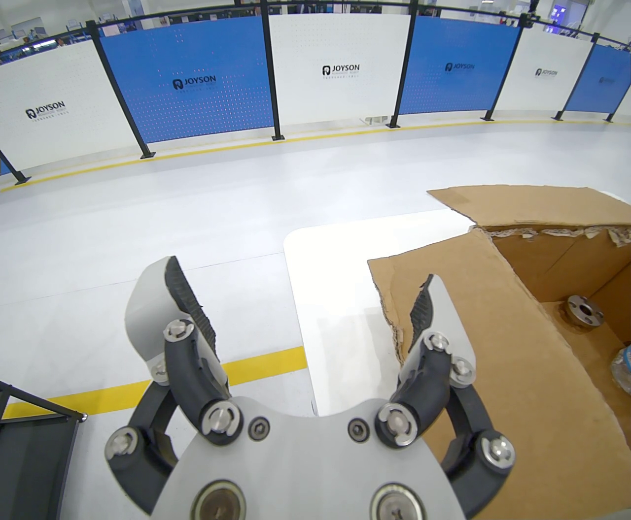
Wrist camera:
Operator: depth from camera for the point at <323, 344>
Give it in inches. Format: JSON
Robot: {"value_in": 12.7}
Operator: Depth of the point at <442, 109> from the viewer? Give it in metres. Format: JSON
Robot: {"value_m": 2.910}
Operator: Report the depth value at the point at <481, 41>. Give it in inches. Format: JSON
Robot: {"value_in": 95.2}
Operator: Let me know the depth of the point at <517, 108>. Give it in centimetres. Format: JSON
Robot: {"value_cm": 312.4}
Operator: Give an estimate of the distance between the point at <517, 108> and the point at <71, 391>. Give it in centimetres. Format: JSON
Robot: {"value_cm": 536.8}
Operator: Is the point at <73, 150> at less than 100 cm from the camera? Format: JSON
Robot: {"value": false}
